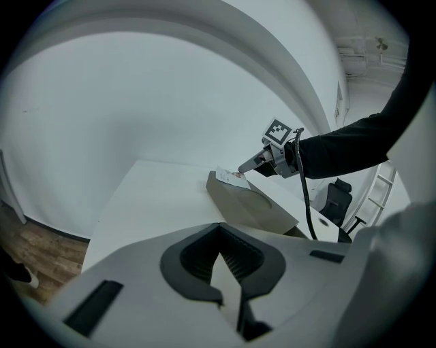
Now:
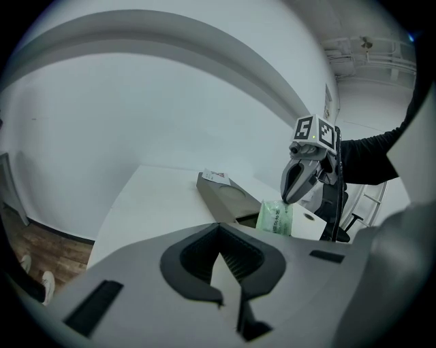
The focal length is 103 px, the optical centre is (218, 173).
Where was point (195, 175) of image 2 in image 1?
[205, 173]
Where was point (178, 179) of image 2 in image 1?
[184, 178]
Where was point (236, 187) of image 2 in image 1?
[258, 192]
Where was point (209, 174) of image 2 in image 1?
[224, 174]
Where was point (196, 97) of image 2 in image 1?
[206, 81]
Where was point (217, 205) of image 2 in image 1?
[241, 219]
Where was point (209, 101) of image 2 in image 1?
[221, 87]
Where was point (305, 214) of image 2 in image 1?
[320, 219]
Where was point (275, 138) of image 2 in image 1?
hidden
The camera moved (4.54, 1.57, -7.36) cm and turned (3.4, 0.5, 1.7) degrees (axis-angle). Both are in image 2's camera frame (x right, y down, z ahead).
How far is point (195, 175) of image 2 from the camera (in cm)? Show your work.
In image 1: (205, 173)
Lens distortion: small
Corrected for the turn = (205, 173) rotated by (-3.4, -0.5, -1.7) degrees = (204, 180)
Shift in x = 204 − 195 = 9 px, too small to triangulate
Depth ≈ 54.1 cm
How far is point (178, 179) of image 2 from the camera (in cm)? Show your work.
In image 1: (184, 178)
Lens distortion: small
Corrected for the turn = (184, 178) rotated by (-3.4, -0.5, -1.7) degrees = (183, 185)
Shift in y = 185 − 179 = 6 px, too small to triangulate
Depth ≈ 43.0 cm
